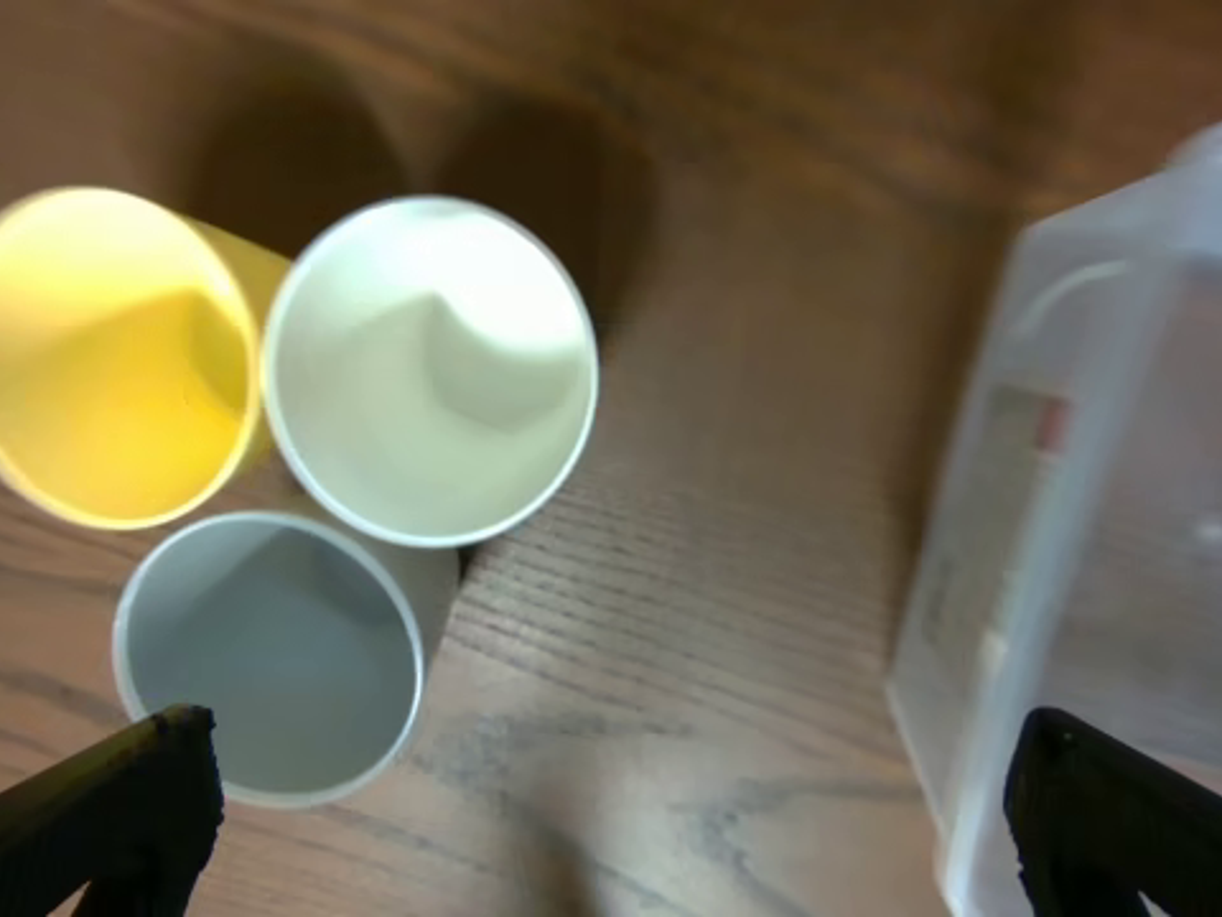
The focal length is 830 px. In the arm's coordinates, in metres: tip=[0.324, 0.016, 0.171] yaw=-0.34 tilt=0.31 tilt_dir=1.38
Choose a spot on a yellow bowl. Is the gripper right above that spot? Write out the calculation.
Yellow bowl: at (105, 294)
Spot straight below the gripper: (623, 481)
Offset right in the picture ≈ -0.142 m
Offset up in the picture ≈ 0.057 m
Picture right, in the arm's axes = (cos(yaw), sin(yaw)) = (cos(-0.34), sin(-0.34)) = (0.943, -0.333)
Picture up, in the arm's axes = (-sin(yaw), cos(yaw)) = (0.333, 0.943)
Move = offset right × picture right + offset up × picture up = -0.142 × (0.943, -0.333) + 0.057 × (0.333, 0.943) = (-0.115, 0.101) m
Target = tip + move = (0.324, 0.016) + (-0.115, 0.101) = (0.209, 0.117) m
Length of the move = √((-0.115)² + 0.101²) = 0.153 m
Lined up (within 0.02 m)? 0.153 ≥ 0.02, so no
